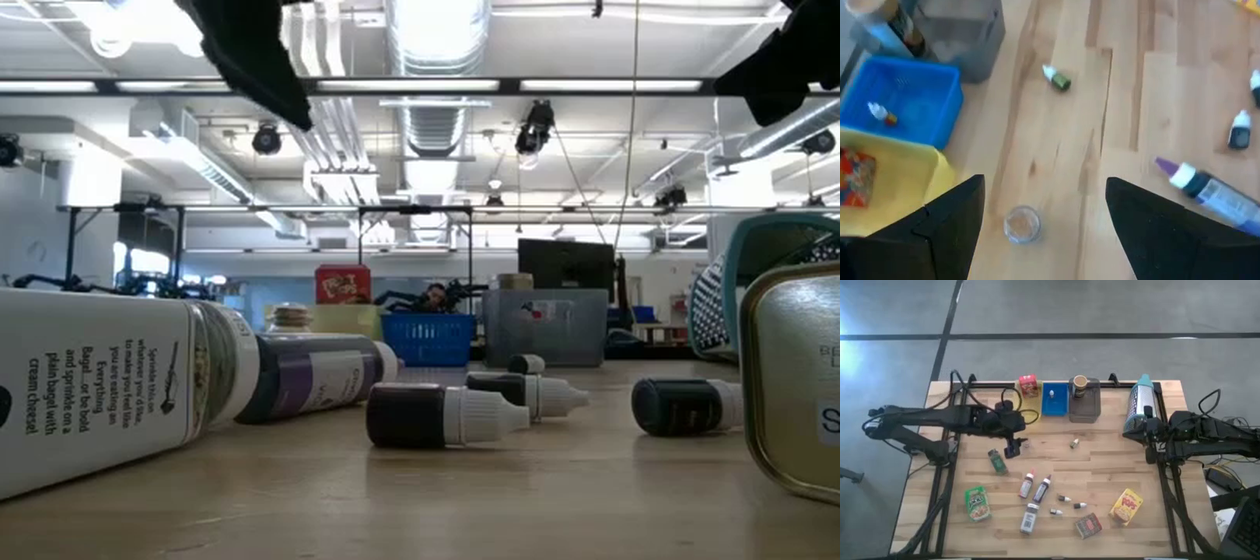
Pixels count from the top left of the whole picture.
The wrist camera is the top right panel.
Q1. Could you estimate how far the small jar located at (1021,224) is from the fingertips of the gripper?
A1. From the end effector fingertips to the small jar located at (1021,224) it is 6.3 in.

